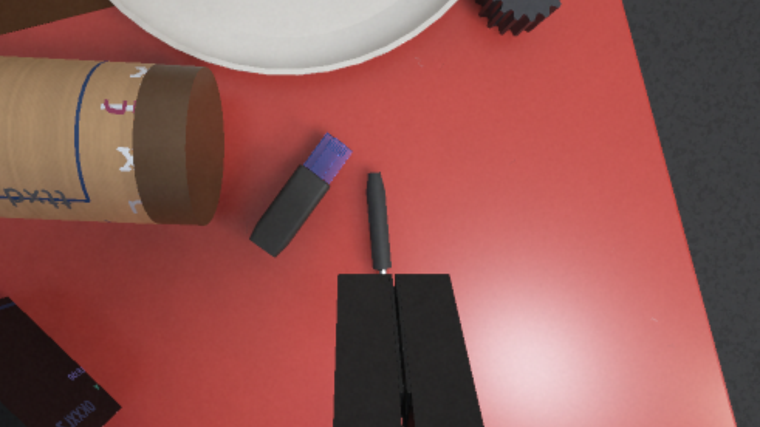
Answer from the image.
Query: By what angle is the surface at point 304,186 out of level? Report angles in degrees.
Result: 0 degrees.
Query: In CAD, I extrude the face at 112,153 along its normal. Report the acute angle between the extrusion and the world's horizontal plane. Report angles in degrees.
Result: 79 degrees.
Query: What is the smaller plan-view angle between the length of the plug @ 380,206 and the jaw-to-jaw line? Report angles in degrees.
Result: 85 degrees.
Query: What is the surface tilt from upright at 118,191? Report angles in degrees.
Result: 54 degrees.
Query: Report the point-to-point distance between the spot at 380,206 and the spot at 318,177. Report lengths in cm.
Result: 2.6 cm.
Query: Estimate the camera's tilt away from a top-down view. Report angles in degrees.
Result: 5 degrees.
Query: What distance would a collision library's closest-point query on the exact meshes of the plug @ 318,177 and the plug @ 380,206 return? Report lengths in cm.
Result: 0.9 cm.
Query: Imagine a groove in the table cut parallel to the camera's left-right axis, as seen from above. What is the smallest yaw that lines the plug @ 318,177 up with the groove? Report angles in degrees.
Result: 54 degrees.
